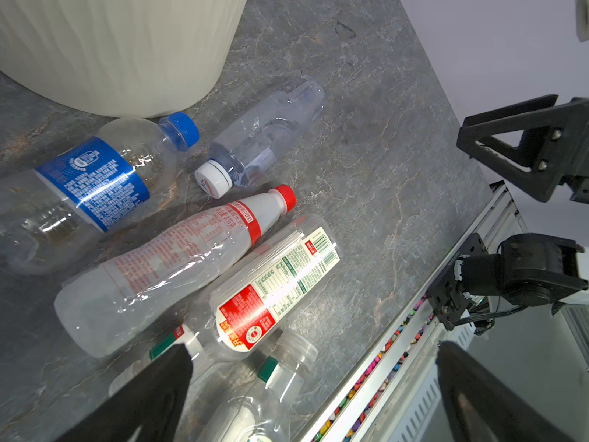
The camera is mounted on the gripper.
Give me the range from the camera to the spot at <331, 207>. 33.7 centimetres
Give me the range from the camera to the spot at <312, 104>. 29.1 centimetres
Give me the range from the camera to the spot at <187, 230>. 20.6 centimetres
Give me the range from the camera to the spot at <127, 332>. 17.5 centimetres
